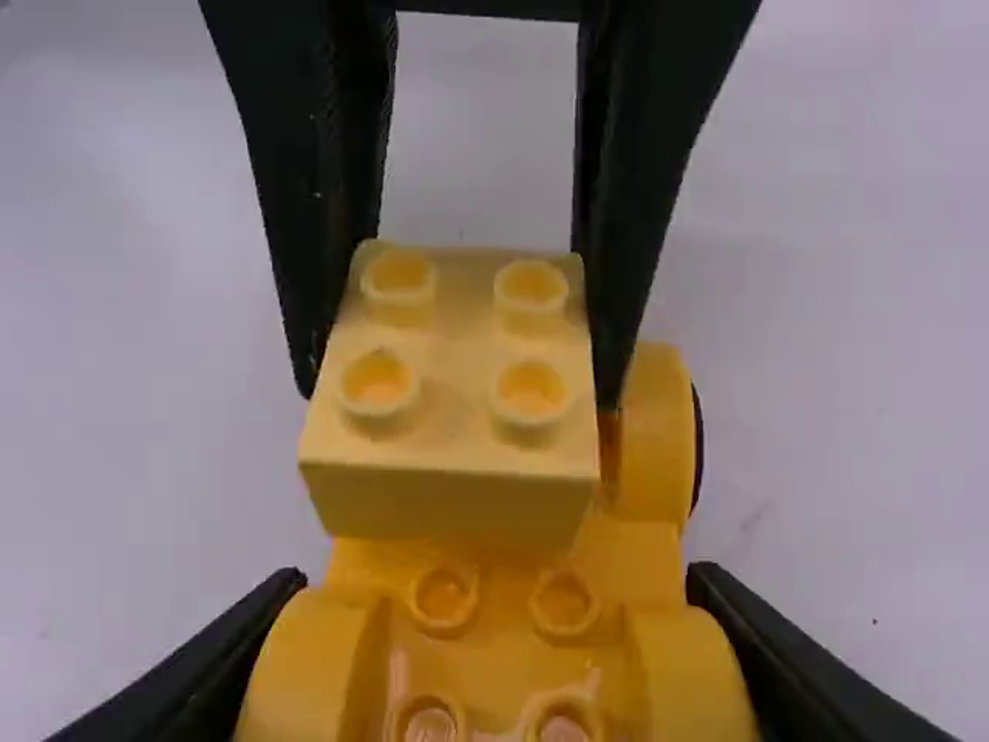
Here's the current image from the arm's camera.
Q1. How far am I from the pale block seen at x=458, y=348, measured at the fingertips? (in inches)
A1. 1.7 in

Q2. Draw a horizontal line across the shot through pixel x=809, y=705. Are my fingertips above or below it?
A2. above

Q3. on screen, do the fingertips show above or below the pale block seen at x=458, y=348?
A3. below

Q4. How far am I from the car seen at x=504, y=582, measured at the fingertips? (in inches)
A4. 0.5 in

